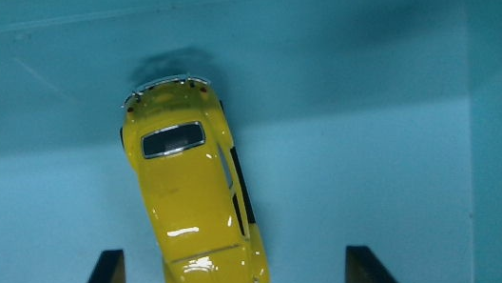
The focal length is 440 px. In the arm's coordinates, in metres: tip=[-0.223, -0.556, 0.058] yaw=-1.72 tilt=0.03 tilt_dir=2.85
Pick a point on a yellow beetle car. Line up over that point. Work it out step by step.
Yellow beetle car: pixel (190, 204)
Spot straight below the gripper: (230, 238)
Gap right in the image ≈ -0.017 m
Gap up in the image ≈ 0.016 m
Image right, in the arm's axes = (cos(yaw), sin(yaw)) = (cos(-1.72), sin(-1.72)) = (-0.149, -0.989)
Image up, in the arm's axes = (-sin(yaw), cos(yaw)) = (0.989, -0.149)
Move = gap right × image right + gap up × image up = -0.017 × (-0.149, -0.989) + 0.016 × (0.989, -0.149) = (0.018, 0.014) m
Target = tip + move = (-0.223, -0.556) + (0.018, 0.014) = (-0.205, -0.542) m
Length of the move = √(0.018² + 0.014²) = 0.023 m
Lined up before the move (within 0.02 m)? 0.023 ≥ 0.02, so no
